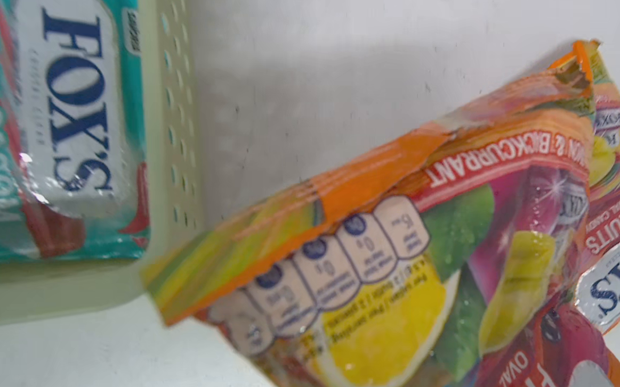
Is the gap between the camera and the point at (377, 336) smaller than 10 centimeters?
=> yes
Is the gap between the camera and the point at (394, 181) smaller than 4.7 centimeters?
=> no
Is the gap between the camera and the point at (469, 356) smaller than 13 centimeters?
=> yes
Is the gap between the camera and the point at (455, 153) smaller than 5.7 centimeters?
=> no
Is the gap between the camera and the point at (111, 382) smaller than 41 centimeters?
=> yes
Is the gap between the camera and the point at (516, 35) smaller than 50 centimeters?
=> yes
